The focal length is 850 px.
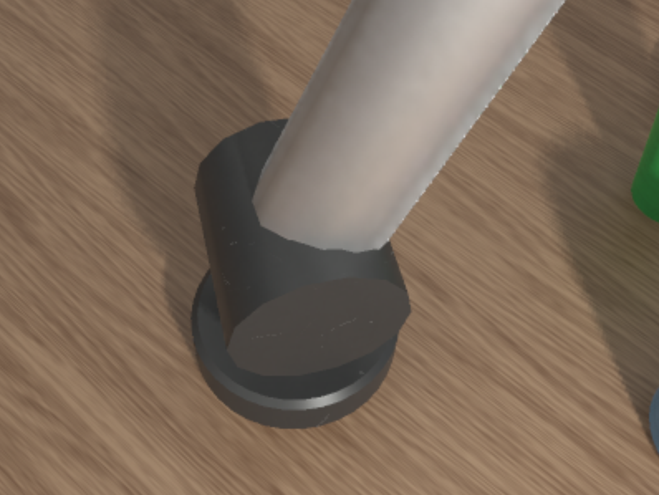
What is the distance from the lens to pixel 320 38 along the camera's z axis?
68.2 centimetres

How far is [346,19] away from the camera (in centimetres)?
33.9

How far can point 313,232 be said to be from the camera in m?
0.39

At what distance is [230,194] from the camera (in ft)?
1.39
